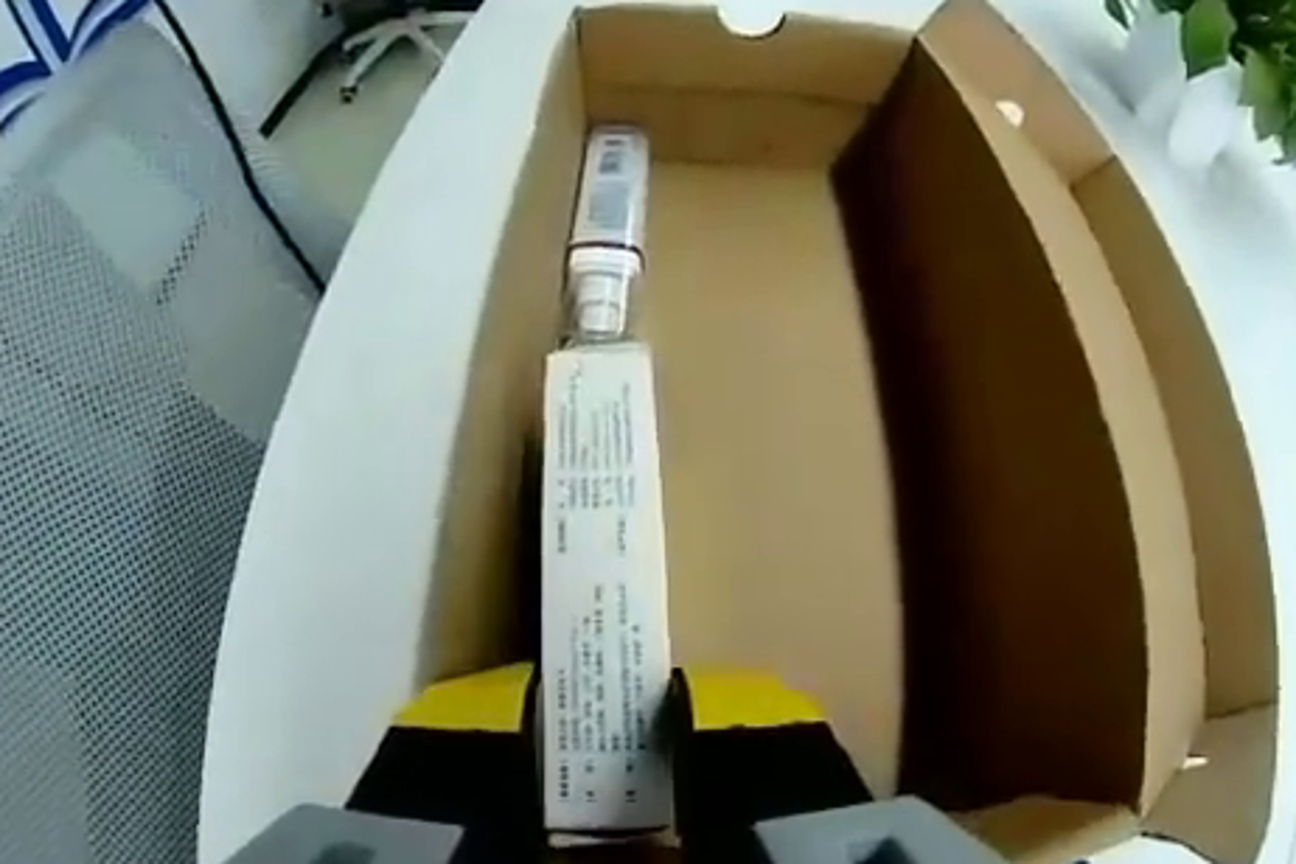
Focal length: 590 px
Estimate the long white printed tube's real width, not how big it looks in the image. 27 millimetres.
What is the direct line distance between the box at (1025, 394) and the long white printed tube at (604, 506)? 128 millimetres.
